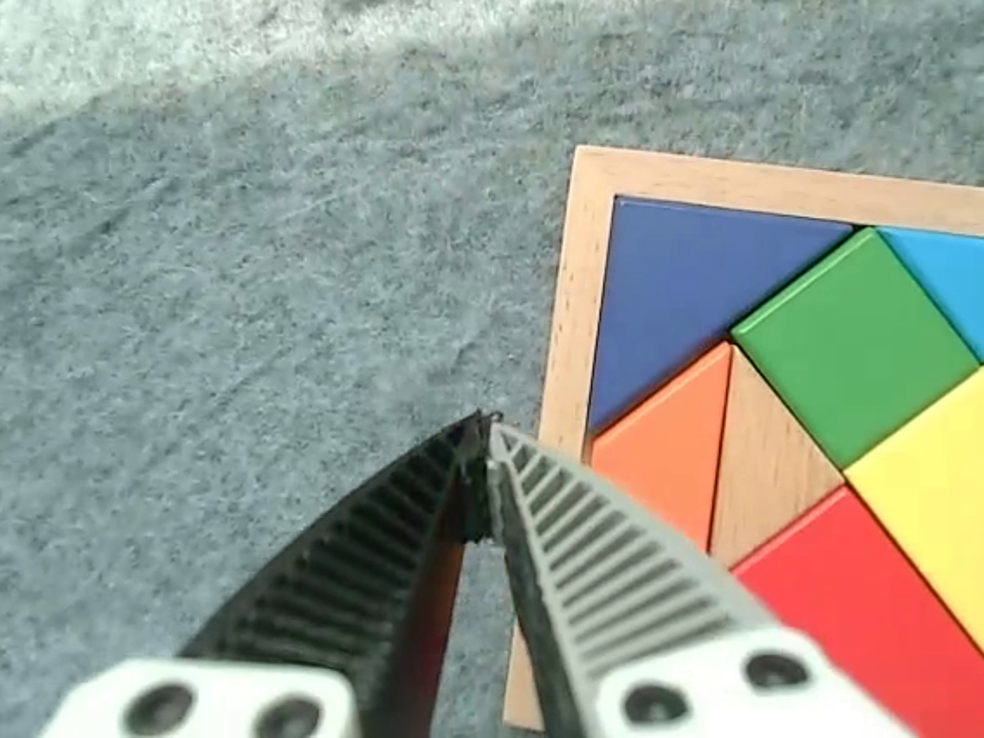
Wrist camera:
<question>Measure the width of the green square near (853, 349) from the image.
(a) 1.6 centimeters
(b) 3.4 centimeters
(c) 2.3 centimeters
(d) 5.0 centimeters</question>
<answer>(b)</answer>
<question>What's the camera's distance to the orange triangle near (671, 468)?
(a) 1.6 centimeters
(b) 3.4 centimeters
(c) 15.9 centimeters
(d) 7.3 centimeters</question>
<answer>(c)</answer>
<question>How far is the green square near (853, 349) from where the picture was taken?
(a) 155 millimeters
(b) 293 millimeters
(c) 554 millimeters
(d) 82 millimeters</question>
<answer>(a)</answer>
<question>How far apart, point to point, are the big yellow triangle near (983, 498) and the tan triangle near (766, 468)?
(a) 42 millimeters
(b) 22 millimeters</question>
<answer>(a)</answer>
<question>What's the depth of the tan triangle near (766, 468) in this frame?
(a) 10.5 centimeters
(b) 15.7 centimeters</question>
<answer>(b)</answer>
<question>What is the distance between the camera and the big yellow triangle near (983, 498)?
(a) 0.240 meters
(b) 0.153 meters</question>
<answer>(b)</answer>
